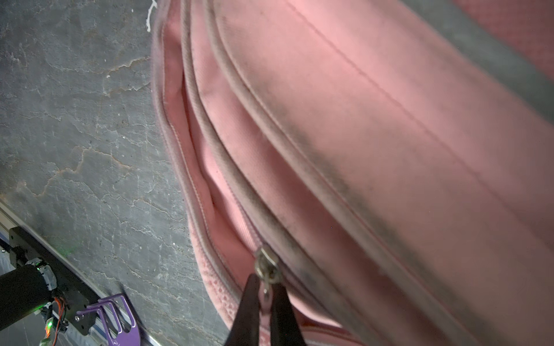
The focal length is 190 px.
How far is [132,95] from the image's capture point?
0.628ft

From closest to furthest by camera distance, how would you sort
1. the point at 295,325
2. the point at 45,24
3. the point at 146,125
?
the point at 295,325, the point at 146,125, the point at 45,24

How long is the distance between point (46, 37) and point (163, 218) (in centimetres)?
23.7

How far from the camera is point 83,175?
0.24 m

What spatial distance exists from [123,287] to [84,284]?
0.08 meters

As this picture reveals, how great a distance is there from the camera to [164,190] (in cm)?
19.8

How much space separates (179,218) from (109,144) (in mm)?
114

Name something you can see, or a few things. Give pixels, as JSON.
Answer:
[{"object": "backpack", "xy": [389, 120]}]

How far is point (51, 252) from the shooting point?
0.961ft

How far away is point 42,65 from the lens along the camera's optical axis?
0.23 metres

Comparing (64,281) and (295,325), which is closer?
(295,325)

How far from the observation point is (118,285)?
0.826 feet

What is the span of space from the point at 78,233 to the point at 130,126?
180 mm

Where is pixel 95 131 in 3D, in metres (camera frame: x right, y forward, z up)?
(-0.196, 0.219, 0.044)

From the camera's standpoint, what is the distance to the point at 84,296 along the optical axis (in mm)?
266

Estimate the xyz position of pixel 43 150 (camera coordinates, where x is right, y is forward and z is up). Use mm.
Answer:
(-302, 259, 28)

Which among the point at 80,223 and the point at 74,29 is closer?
the point at 74,29

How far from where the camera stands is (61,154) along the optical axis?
0.25 m
